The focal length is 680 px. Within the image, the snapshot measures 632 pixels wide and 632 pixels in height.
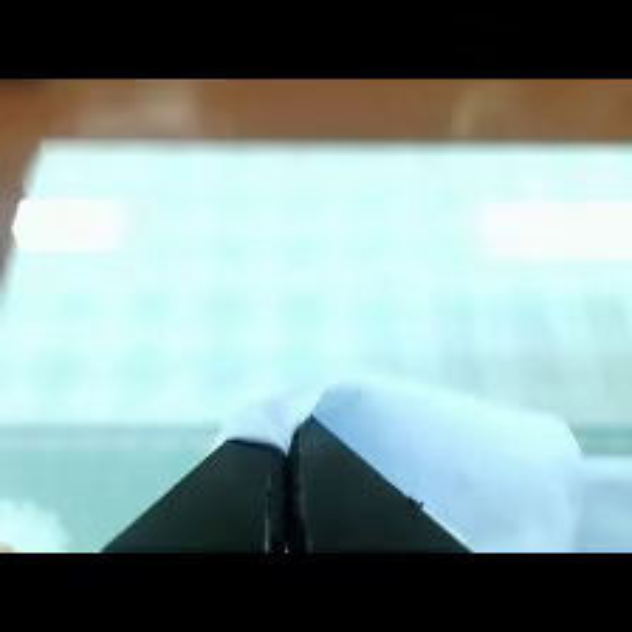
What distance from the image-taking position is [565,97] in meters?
0.851

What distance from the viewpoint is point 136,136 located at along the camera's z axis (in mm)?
795

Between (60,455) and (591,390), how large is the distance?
0.498m

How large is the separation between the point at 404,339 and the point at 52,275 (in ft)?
1.201

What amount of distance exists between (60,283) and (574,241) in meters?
0.549

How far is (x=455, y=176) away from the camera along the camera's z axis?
0.786 metres

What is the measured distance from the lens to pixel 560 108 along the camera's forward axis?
843mm

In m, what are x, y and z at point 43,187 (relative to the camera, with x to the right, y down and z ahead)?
(-0.280, -0.156, 0.756)

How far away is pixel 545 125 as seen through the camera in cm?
82.8

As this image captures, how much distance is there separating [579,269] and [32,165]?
616 millimetres

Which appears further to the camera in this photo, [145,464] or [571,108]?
[571,108]

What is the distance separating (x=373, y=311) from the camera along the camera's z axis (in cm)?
68.5

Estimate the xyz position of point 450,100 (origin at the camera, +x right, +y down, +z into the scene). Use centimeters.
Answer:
(19.3, -28.2, 84.0)

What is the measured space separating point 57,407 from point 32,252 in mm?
184

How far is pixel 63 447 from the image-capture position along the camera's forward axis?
24.06 inches

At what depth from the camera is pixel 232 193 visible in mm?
762

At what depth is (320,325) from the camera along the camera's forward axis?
2.212 feet

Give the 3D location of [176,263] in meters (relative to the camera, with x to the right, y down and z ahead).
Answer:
(-0.123, -0.066, 0.710)

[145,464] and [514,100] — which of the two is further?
[514,100]

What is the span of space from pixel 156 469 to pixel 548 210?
0.509m
